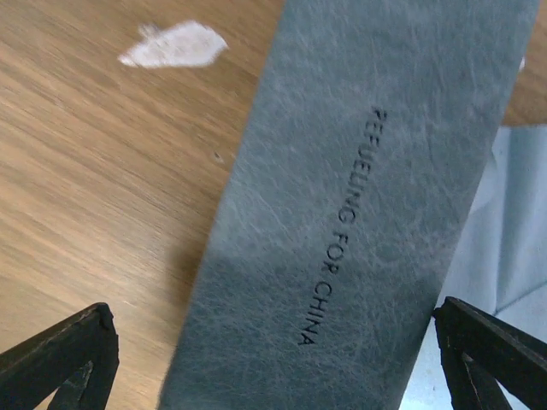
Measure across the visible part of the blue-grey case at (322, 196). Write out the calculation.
True size ≈ 6.3 cm
Edges: (233, 167), (457, 240)
Apparent size = √((457 − 233)² + (240 − 167)²) = 236 px
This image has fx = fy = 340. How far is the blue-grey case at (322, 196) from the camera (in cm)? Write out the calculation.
Depth = focal length × true size ÷ apparent size = 340 × 6.3 ÷ 236 = 9.1 cm
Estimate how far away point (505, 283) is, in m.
0.126
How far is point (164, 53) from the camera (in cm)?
11.8
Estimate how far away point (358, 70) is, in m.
0.086
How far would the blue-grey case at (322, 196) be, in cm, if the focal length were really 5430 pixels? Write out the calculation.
Depth = focal length × true size ÷ apparent size = 5430 × 6.3 ÷ 236 = 145.0 cm
